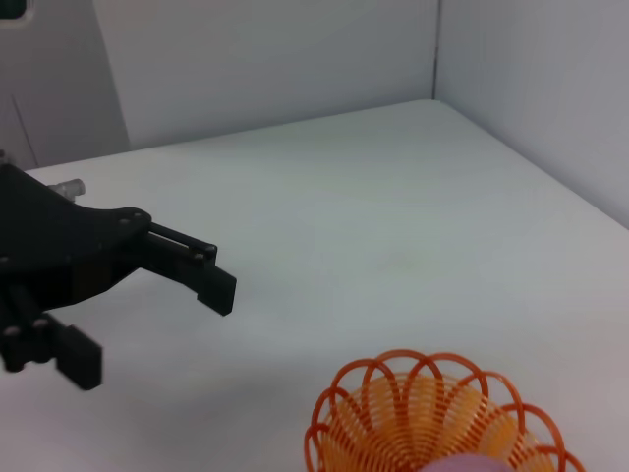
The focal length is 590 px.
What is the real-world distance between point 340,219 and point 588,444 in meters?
0.284

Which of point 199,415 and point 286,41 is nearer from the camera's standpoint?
point 199,415

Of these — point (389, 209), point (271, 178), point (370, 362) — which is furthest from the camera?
point (271, 178)

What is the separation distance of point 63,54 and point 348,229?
61.2cm

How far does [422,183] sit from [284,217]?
0.147 metres

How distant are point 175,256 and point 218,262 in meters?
0.236

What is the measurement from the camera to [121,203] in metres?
0.598

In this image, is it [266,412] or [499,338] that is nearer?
[266,412]

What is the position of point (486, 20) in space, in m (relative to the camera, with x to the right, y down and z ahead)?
(0.179, -0.235, 0.647)

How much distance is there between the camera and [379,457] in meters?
0.328

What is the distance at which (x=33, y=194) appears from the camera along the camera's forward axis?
0.269 m

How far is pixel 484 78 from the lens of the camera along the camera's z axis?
2.224 feet

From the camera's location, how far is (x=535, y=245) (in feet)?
1.647

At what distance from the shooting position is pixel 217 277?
262 mm

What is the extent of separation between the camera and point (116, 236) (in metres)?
0.260

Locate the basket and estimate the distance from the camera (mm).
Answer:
(392, 414), 342 mm

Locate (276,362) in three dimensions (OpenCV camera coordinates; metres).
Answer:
(-0.030, 0.085, 0.406)

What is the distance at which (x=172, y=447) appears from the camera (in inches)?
13.92
